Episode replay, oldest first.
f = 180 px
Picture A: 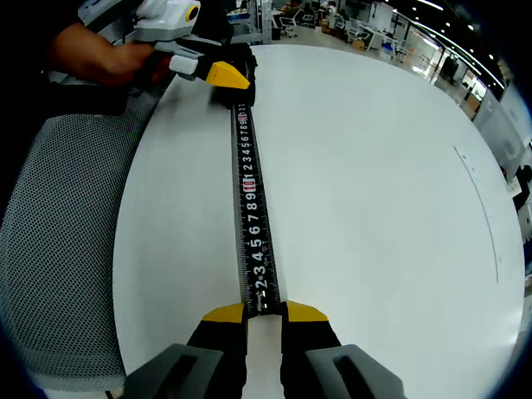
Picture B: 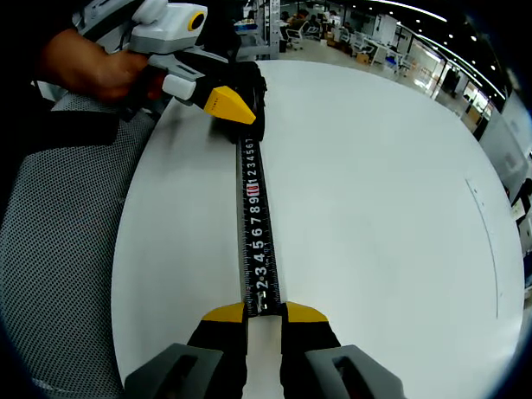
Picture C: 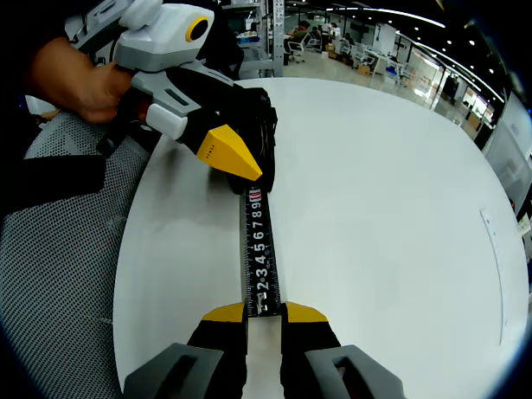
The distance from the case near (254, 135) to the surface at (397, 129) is 294mm.
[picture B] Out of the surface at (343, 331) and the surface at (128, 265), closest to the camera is the surface at (343, 331).
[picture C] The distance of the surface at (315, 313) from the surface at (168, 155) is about 246mm.
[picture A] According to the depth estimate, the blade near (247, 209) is 135mm from the camera.
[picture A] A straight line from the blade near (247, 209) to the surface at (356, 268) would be 102mm long.
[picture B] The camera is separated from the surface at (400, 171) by 190mm.
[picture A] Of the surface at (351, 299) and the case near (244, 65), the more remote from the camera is the case near (244, 65).
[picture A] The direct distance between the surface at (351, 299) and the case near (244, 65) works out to 292mm.
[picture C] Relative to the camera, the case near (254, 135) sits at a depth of 152mm.
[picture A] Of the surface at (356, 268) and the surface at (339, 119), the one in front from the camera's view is the surface at (356, 268).
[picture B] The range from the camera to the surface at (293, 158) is 194mm.
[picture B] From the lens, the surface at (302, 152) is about 199mm away.
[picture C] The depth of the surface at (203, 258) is 144mm.
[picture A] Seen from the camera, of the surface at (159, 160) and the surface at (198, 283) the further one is the surface at (159, 160).
